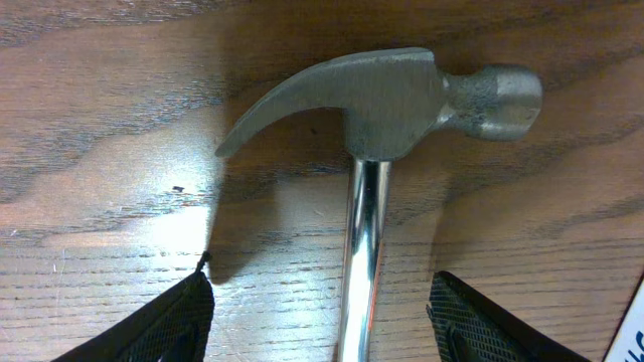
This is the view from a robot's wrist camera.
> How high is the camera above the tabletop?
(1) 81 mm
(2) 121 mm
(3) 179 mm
1
